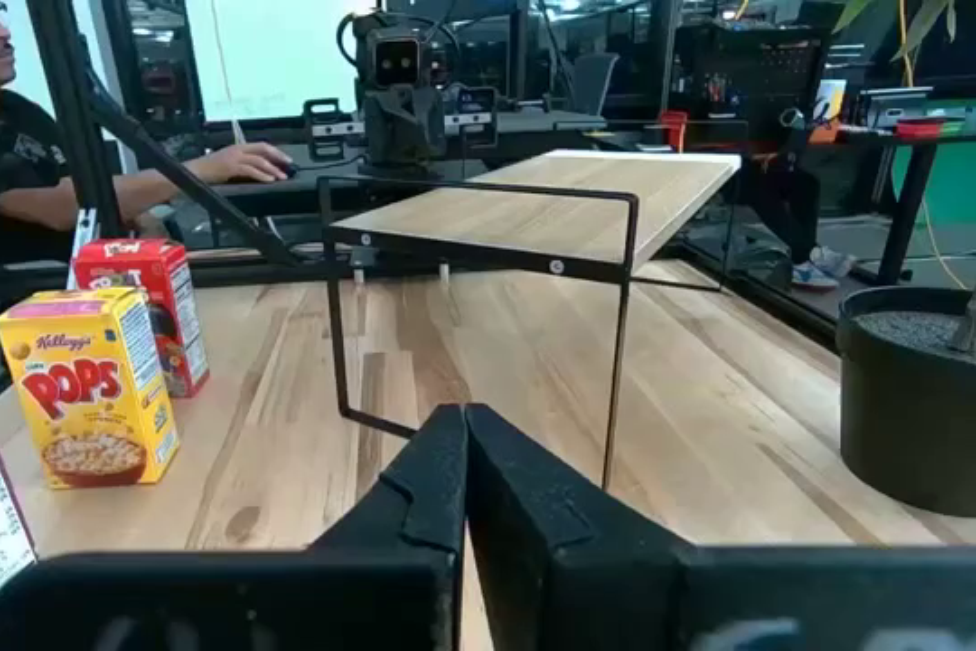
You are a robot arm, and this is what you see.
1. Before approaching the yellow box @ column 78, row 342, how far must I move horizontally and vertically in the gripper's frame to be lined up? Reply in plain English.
Aligning the claw with the yellow box @ column 78, row 342 in the gripper's frame takes 20.6 centimeters left and 7.3 centimeters down.
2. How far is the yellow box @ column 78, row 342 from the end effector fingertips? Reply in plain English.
The straight-line distance between the gripper tips and the yellow box is 31.1 centimeters.
